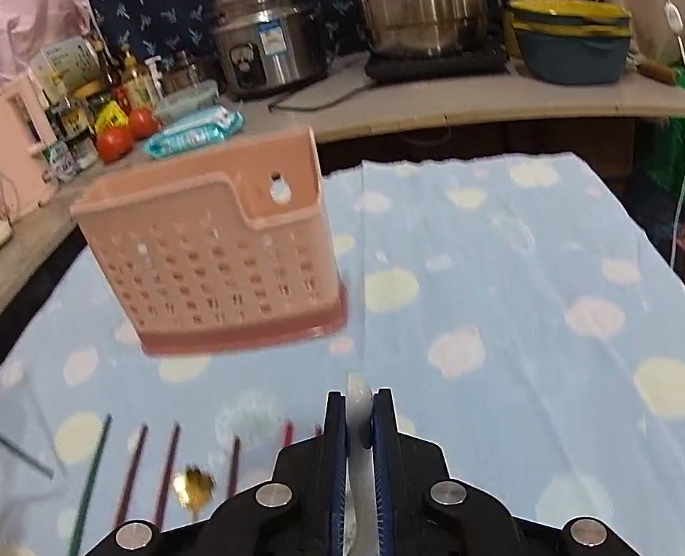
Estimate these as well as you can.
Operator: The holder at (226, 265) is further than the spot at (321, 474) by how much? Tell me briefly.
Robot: By about 239 millimetres.
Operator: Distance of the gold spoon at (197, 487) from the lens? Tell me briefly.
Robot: The camera is 253 millimetres from the gold spoon at (197, 487).
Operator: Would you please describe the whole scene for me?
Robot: A black gripper holds a white object above a table covered with a light blue, spotted cloth. A pink perforated basket stands on the table, with several thin sticks and a gold-colored utensil lying near the gripper. Behind it, a counter holds cookware, bottles, tomatoes and other kitchen items.
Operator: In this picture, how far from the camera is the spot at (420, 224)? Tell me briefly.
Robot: Around 452 millimetres.
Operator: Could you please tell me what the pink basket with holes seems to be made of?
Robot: Molded plastic
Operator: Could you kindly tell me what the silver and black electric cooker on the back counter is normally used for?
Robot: It is normally used for cooking food such as rice.
